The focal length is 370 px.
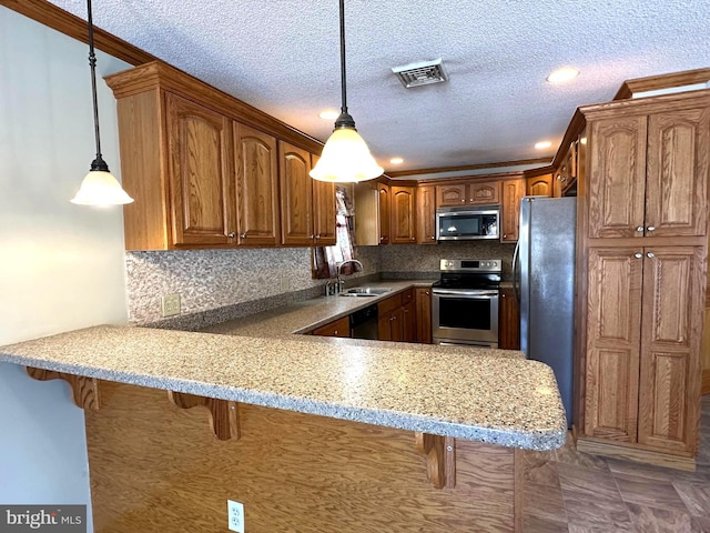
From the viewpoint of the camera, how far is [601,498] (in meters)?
2.00

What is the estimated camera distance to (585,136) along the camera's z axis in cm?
232

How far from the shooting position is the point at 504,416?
75 cm

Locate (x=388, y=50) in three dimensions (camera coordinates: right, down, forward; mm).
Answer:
(161, -1028, 1786)

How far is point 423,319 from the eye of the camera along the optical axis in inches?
177

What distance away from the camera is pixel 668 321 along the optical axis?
216cm

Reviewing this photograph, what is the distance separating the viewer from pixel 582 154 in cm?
240

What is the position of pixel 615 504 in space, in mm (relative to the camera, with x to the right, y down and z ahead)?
(1352, 1237, 1948)

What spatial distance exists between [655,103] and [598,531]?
7.37 feet

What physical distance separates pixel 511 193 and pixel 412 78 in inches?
106

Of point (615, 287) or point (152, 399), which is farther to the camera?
point (615, 287)

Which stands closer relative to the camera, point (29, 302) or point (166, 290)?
point (29, 302)

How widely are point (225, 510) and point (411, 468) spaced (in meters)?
0.81

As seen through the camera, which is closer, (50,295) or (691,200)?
(50,295)

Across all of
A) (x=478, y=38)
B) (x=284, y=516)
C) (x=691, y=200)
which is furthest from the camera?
(x=691, y=200)

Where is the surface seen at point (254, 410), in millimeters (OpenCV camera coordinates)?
(-369, 528, 1378)

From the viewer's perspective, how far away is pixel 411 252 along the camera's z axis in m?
5.13

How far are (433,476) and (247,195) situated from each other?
1.66 meters

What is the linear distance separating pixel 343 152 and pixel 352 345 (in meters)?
0.70

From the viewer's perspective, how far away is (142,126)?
5.45 ft

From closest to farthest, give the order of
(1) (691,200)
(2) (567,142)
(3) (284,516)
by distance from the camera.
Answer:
(3) (284,516) < (1) (691,200) < (2) (567,142)

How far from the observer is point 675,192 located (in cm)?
210

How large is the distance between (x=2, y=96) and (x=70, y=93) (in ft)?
0.85
